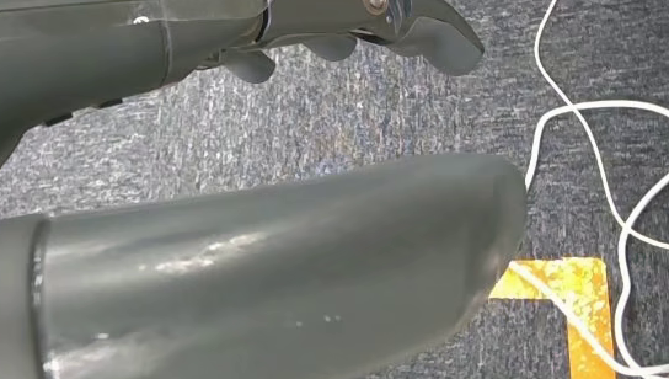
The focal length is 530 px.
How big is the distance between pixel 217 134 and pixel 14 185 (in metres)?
0.467

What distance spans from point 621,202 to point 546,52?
225mm

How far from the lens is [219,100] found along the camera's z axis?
2.966 feet

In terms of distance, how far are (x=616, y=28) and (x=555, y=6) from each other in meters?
0.086

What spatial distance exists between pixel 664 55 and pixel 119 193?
849 millimetres

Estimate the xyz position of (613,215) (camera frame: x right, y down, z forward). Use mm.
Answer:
(331, 32, 630)

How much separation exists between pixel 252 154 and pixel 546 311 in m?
0.485

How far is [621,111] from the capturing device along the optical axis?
65.9 centimetres

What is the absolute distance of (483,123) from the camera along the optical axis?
0.724m

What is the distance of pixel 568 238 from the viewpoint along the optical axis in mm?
641

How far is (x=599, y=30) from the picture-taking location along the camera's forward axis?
699 mm

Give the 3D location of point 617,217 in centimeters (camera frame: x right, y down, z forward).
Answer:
(33.5, 3.3, 62.5)

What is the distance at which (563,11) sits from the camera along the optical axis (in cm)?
72.3

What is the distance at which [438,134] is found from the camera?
2.440 feet

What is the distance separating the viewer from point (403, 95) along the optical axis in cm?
77.9

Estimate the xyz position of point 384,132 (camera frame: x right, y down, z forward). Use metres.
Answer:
(0.072, -0.083, 0.774)

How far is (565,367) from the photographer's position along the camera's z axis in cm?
60.5

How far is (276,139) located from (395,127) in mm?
193
